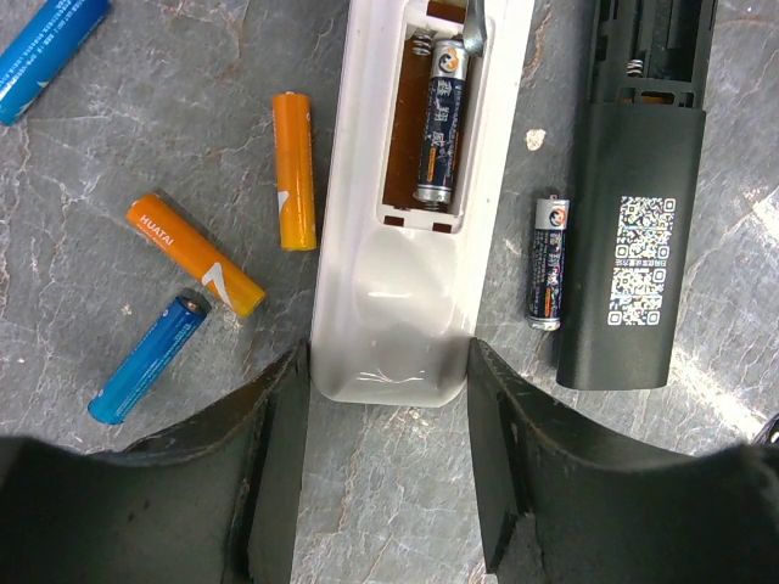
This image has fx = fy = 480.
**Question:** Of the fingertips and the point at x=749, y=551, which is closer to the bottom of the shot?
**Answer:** the point at x=749, y=551

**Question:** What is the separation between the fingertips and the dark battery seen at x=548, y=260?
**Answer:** roughly 6 centimetres

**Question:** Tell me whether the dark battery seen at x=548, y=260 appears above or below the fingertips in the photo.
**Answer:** above

